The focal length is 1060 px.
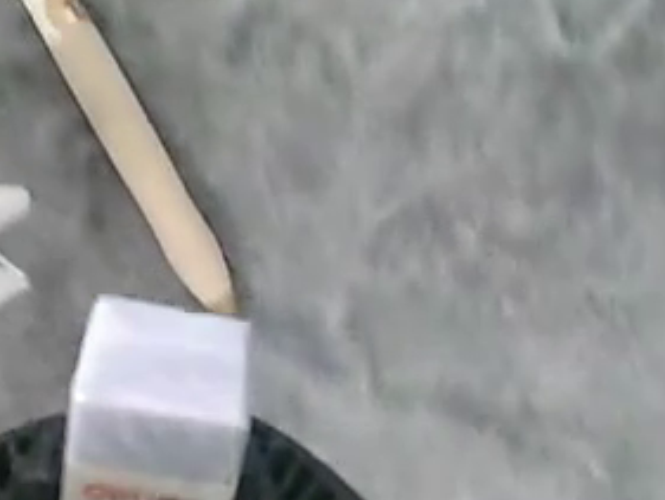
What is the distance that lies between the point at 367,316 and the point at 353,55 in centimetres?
6.0

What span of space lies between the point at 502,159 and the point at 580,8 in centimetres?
3.7

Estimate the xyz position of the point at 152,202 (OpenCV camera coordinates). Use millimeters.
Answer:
(-40, -11, 238)

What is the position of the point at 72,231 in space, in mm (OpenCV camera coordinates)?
(-63, -5, 252)

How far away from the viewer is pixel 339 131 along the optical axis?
24.9cm

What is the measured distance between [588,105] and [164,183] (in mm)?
95

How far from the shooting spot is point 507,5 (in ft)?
0.810

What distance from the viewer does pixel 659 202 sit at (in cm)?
24.4

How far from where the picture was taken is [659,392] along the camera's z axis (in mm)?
244

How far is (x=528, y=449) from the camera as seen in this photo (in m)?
0.246

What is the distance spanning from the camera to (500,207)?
0.246 metres

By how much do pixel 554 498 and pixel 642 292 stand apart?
0.163 feet

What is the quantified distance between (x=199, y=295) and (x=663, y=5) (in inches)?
4.70

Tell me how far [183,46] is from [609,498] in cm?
14.2

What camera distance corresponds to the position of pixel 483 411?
247 millimetres

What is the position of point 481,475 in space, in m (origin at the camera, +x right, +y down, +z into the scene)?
(0.034, 0.051, 0.247)

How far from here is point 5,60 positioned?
10.02 inches

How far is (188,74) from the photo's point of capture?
0.827 ft
